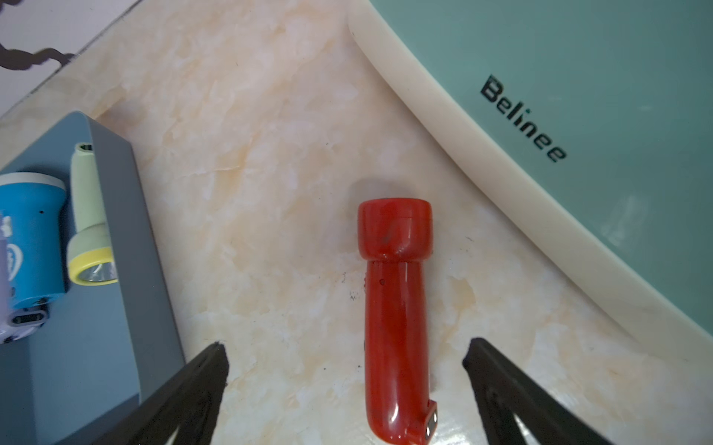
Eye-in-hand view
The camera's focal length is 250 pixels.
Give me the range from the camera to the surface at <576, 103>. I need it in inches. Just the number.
3.3
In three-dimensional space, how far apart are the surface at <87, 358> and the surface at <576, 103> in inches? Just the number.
15.0
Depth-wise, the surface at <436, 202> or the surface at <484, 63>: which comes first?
surface at <484, 63>
